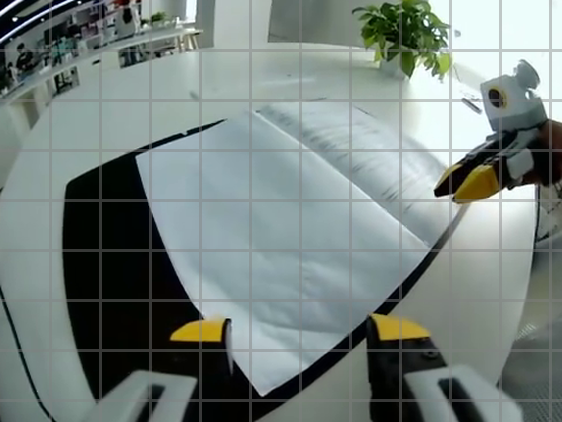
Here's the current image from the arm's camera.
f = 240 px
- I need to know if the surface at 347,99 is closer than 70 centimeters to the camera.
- Yes.
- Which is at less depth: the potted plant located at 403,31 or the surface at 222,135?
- The surface at 222,135.
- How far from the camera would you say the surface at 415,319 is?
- 15.3 centimeters.
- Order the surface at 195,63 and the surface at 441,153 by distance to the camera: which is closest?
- The surface at 441,153.
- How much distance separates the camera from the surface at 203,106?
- 37.3 centimeters.
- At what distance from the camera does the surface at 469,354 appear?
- 12.5 centimeters.
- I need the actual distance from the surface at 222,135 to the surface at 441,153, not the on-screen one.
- 34.8 centimeters.
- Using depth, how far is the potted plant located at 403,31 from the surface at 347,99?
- 46.5 centimeters.
